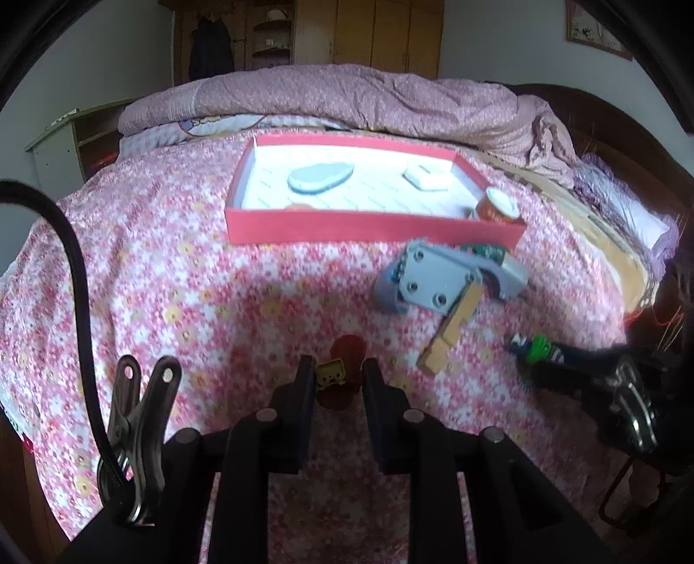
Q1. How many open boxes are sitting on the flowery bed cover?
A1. One

Q2. Which lies at the greater depth: the white block at (427, 174) or point (397, 479)?
A2. the white block at (427, 174)

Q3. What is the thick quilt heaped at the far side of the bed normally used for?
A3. Keeping warm in bed

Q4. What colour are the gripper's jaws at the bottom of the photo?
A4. Black

Q5. Need to know if the red-walled box at (373, 226) is further from the camera than the grey-blue oval case at (321, 176). Yes or no?
A5. no

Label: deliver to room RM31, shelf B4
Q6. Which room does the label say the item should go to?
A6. The item should go to room RM31.

